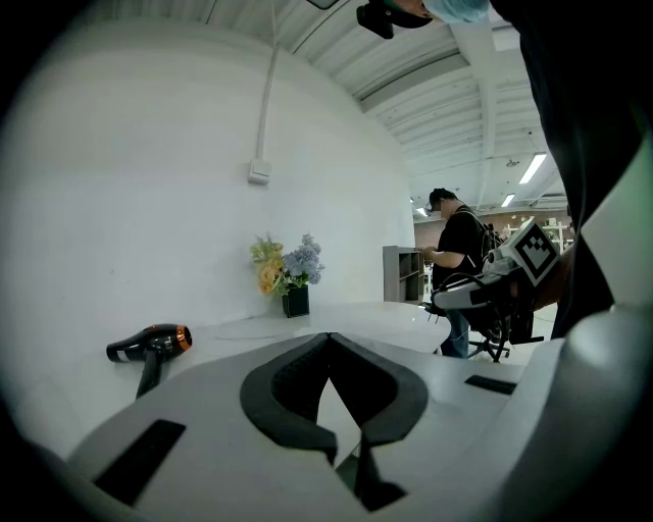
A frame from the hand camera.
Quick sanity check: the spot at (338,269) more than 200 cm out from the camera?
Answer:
No.
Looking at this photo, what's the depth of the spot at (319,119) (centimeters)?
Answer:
Depth: 82.1 cm.
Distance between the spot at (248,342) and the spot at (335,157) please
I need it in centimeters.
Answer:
I get 108.0 cm.
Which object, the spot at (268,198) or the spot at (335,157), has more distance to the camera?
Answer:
Looks like the spot at (335,157).
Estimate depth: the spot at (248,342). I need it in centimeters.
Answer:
It's 38.6 cm away.
